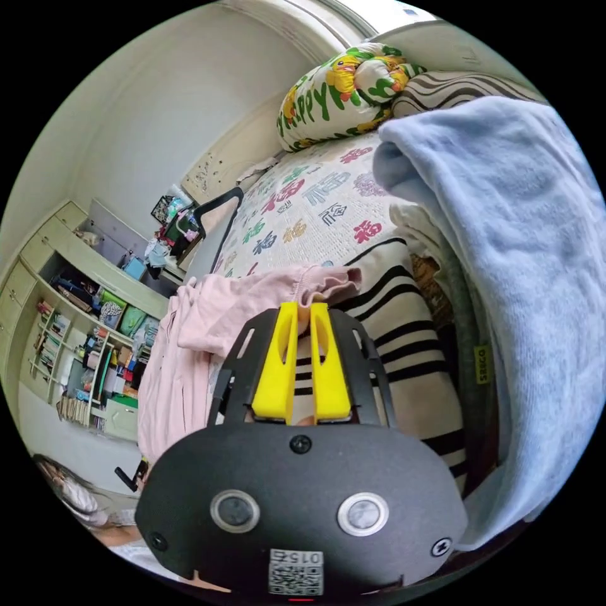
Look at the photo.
farther from camera (the spot at pixel <155, 303> vs the spot at pixel <209, 216>)	the spot at pixel <155, 303>
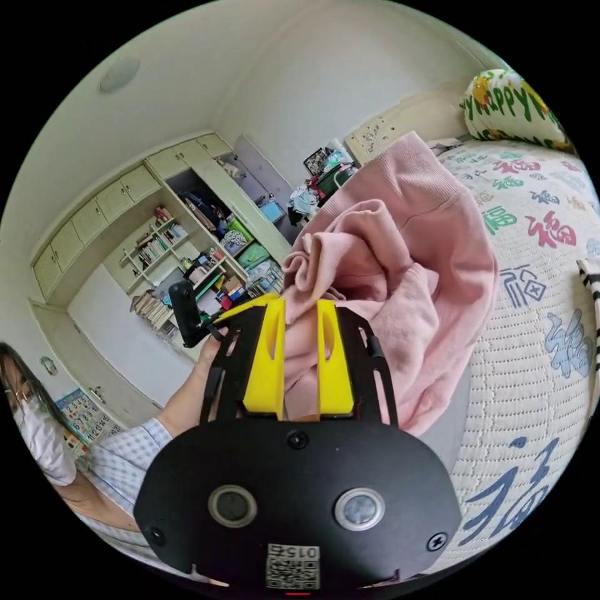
farther from camera (the spot at pixel <195, 434> vs the spot at pixel <240, 295>)	the spot at pixel <240, 295>
